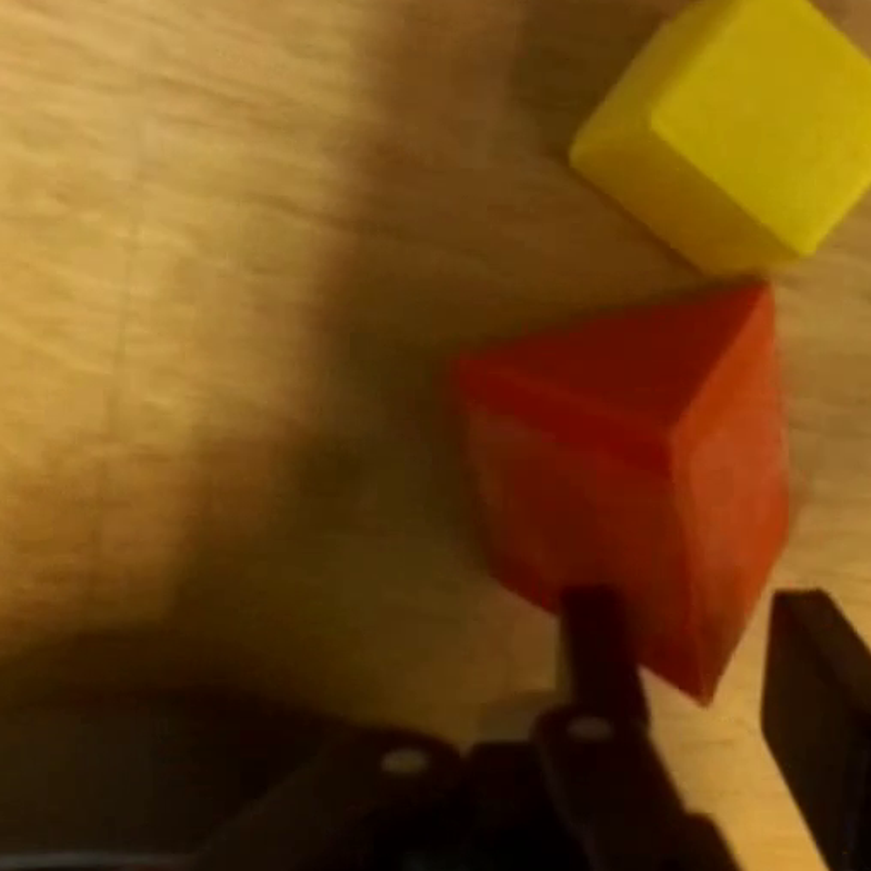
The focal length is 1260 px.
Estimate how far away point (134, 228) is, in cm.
16.3
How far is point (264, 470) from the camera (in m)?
0.183
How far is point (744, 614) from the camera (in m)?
0.170
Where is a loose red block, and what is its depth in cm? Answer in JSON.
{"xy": [582, 496], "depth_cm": 16.0}
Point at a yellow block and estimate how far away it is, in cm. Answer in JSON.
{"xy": [770, 122], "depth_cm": 14.0}
